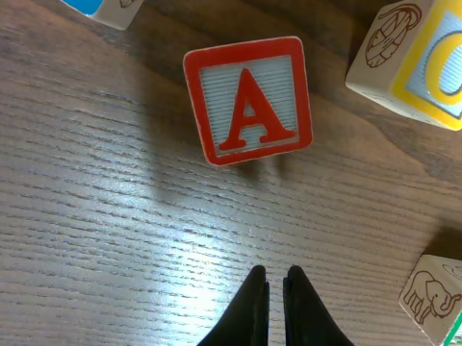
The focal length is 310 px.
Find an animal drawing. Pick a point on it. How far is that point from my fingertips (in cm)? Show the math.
Where the fingertips would meet: pixel (270, 283), depth ≈ 9.5 cm
Animal drawing: pixel (428, 299), depth ≈ 13.8 cm
Forward = object depth − fingertip depth = 13.8 − 9.5 = 4.3 cm
Right of the fingertips ≈ 7.0 cm
Down from the fingertips ≈ 2.2 cm
Straight-line distance = √(forward² + right² + down²) = √(4.3² + 7.0² + 2.2²) = 8.5 cm
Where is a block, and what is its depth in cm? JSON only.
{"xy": [435, 51], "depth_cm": 8.4}
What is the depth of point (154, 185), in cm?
11.1
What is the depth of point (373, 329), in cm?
16.0
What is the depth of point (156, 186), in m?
0.112
